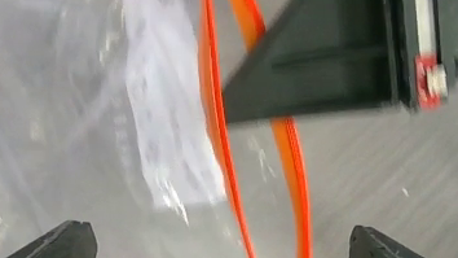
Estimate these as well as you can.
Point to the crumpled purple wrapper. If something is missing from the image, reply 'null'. null
